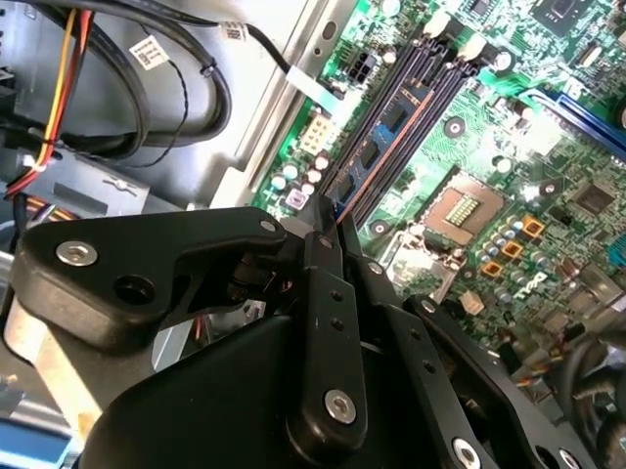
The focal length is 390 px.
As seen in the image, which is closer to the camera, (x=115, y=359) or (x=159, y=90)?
(x=115, y=359)

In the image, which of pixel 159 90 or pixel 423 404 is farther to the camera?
pixel 159 90

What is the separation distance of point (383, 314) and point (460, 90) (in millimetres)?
155

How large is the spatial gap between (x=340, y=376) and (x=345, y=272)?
5.7cm

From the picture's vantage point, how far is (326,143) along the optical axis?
0.697ft

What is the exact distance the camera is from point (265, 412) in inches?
2.53

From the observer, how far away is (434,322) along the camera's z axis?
11.0cm

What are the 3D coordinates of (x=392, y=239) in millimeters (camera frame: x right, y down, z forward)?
(52, 4, 248)

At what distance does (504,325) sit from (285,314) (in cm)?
24.8

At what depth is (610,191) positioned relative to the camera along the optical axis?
0.235 m

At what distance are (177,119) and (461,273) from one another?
21.0 centimetres

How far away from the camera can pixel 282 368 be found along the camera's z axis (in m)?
0.075

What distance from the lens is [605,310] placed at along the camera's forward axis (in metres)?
0.254

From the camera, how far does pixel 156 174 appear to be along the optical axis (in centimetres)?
24.5

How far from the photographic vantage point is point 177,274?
0.275ft

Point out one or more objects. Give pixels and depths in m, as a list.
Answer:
- ram [386,147]: 0.144 m

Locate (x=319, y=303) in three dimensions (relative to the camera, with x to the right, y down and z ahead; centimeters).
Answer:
(0.2, 1.6, 8.7)

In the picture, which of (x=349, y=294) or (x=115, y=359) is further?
(x=349, y=294)
